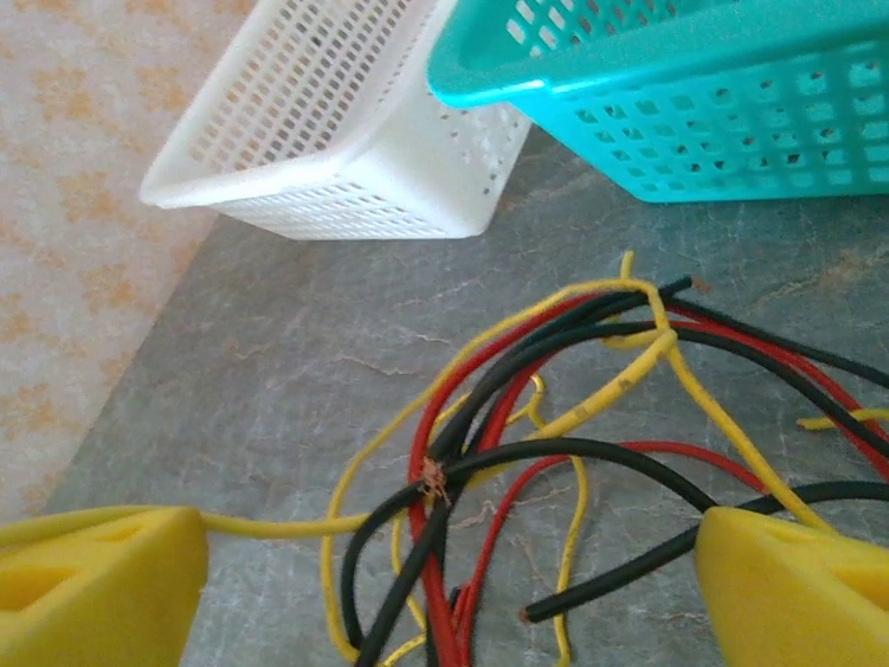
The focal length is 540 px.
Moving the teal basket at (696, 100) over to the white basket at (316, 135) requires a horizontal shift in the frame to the left.
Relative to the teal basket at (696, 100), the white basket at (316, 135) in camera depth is farther.
